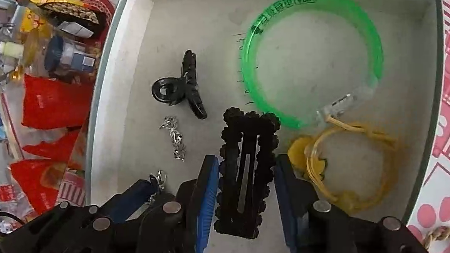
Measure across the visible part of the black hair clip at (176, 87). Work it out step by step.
Physical size ≈ 2.8 cm
Opposite edges: (151, 93), (197, 84)
Size in pixels = √((197 - 151)² + (93 - 84)²) = 47 px
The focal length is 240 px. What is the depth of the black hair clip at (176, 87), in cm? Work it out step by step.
Depth = focal length × physical size / size in pixels = 240 × 2.8 / 47 = 14.3 cm
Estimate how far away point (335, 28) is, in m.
0.120
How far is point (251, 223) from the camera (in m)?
0.121
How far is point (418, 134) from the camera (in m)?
0.086
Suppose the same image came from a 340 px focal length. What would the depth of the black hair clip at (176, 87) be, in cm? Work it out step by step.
Depth = focal length × physical size / size in pixels = 340 × 2.8 / 47 = 20.3 cm
